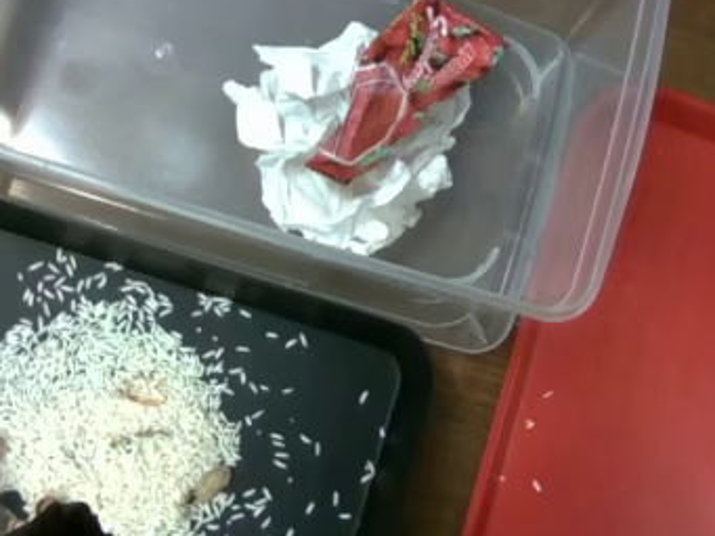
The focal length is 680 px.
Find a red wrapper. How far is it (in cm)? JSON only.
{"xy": [432, 53], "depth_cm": 35.1}
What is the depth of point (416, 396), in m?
0.344
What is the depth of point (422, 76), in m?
0.342
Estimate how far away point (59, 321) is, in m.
0.323
